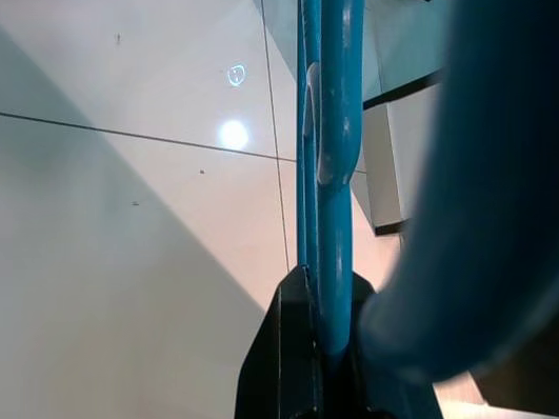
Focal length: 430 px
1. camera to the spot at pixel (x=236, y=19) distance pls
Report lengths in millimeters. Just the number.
936
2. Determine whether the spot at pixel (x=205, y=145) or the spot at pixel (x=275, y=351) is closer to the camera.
spot at pixel (x=275, y=351)
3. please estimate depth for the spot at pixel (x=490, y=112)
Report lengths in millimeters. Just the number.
65
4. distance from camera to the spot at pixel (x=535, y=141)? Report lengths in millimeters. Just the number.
63
